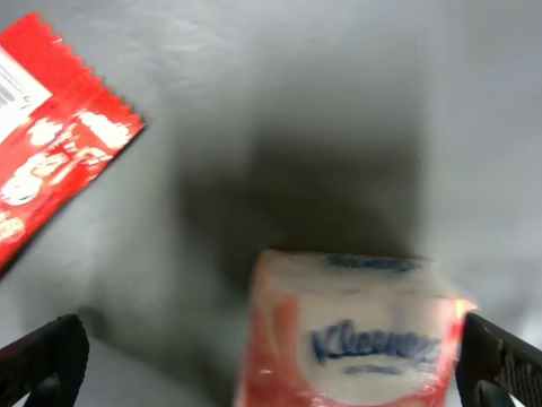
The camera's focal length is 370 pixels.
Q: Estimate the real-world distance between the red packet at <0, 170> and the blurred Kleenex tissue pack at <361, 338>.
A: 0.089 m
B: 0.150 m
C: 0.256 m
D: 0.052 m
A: A
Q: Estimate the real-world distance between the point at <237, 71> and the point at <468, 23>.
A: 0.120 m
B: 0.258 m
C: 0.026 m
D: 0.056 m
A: D
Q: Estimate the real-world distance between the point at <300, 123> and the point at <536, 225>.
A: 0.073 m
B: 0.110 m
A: A
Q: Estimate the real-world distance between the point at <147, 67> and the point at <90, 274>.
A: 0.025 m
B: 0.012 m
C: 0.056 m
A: C
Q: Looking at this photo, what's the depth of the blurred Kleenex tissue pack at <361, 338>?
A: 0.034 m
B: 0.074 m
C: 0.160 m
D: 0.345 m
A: B
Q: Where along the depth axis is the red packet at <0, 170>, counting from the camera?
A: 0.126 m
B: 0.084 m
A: B
